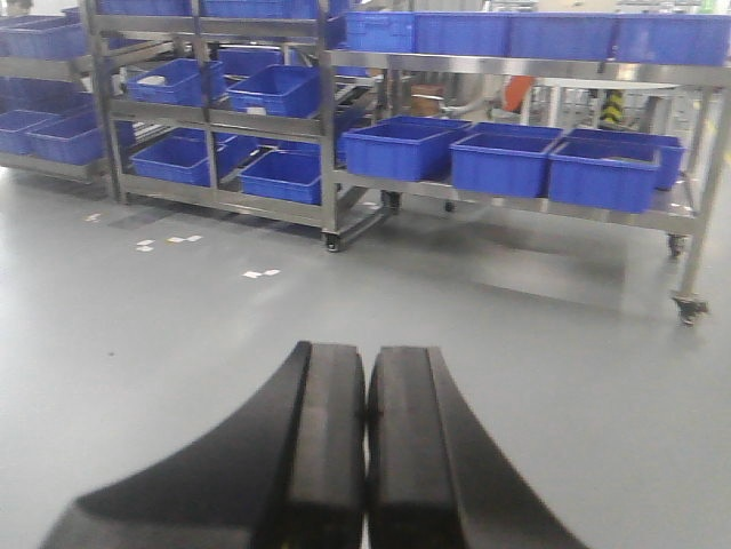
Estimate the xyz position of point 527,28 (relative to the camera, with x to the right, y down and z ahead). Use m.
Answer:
(0.605, -0.755, 1.943)

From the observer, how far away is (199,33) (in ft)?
8.339

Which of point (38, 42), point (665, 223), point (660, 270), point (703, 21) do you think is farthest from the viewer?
point (38, 42)

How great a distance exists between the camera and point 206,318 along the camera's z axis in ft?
6.684

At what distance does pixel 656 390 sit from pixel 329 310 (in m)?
1.079

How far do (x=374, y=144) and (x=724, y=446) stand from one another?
4.984ft

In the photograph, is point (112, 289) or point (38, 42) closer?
point (112, 289)

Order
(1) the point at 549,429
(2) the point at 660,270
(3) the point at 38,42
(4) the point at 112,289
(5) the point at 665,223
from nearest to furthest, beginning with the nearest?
(1) the point at 549,429 < (5) the point at 665,223 < (4) the point at 112,289 < (2) the point at 660,270 < (3) the point at 38,42

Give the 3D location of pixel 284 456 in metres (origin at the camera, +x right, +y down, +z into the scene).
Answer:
(-0.009, 0.028, 0.077)

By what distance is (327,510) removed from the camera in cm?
7.5

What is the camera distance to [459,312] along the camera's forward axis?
208.8cm

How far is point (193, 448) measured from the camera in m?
0.078

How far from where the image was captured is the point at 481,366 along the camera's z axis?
1.773 metres

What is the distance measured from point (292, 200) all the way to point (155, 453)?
4.766 ft

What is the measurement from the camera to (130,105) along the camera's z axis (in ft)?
9.470

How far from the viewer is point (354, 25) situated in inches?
88.53

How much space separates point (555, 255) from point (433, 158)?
2.493 feet

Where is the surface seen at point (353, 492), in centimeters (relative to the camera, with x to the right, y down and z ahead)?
(0.0, 3.4, 7.9)

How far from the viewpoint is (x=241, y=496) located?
0.066 metres

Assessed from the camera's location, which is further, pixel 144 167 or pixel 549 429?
pixel 144 167

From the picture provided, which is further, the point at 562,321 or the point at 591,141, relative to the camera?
the point at 591,141

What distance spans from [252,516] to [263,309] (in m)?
2.066

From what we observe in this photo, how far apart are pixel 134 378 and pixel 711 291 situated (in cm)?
216.2
